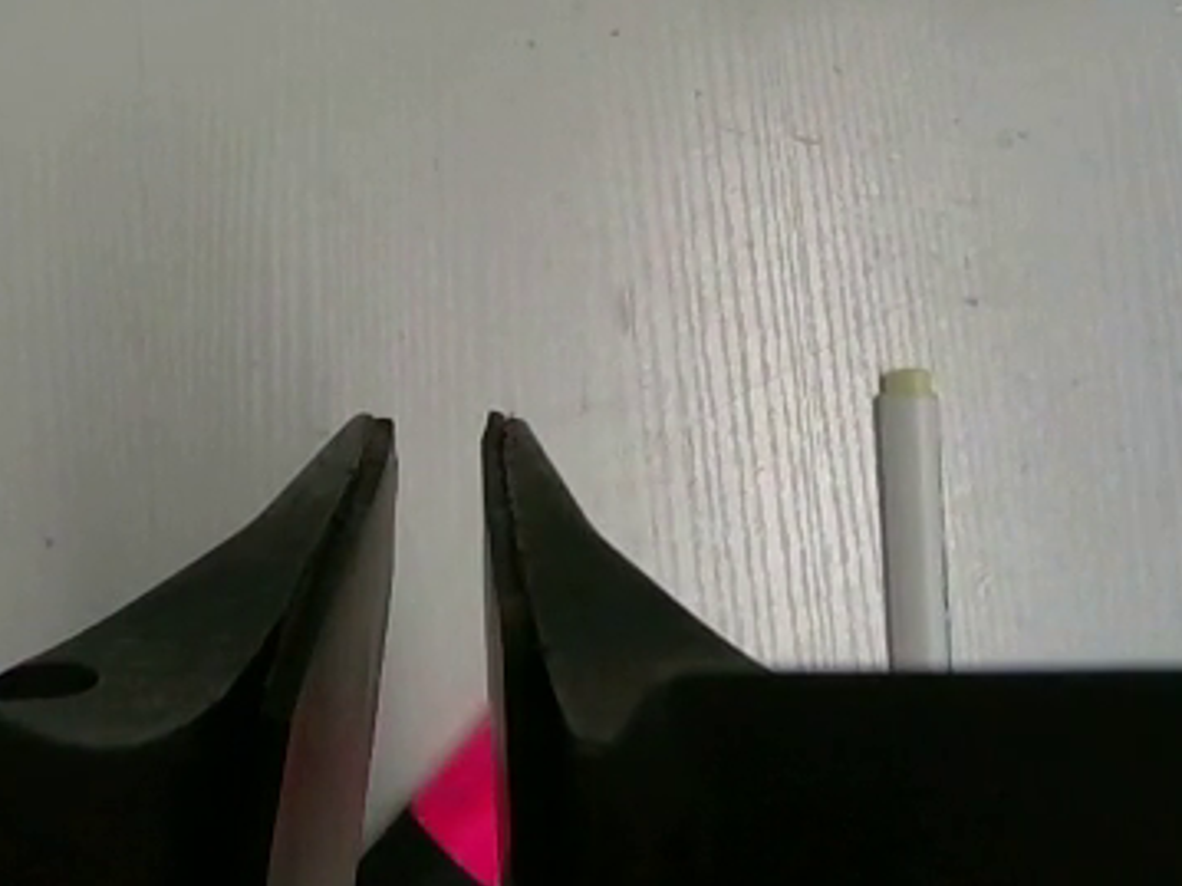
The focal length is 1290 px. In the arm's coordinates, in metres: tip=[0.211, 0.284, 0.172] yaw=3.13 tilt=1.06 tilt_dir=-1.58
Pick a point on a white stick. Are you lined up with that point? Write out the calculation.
White stick: pixel (903, 416)
Where the gripper would land if lowered straight down: (472, 494)
Gap right in the image ≈ 0.102 m
Gap up in the image ≈ 0.018 m
Image right, in the arm's axes = (cos(yaw), sin(yaw)) = (cos(3.13), sin(3.13)) = (-1.000, 0.012)
Image up, in the arm's axes = (-sin(yaw), cos(yaw)) = (-0.012, -1.000)
Move = gap right × image right + gap up × image up = 0.102 × (-1.000, 0.012) + 0.018 × (-0.012, -1.000) = (-0.102, -0.017) m
New position = tip + move = (0.211, 0.284) + (-0.102, -0.017) = (0.109, 0.267) m
Distance to move = √((-0.102)² + (-0.017)²) = 0.103 m
Lined up (within 0.02 m)? 0.103 ≥ 0.02, so no
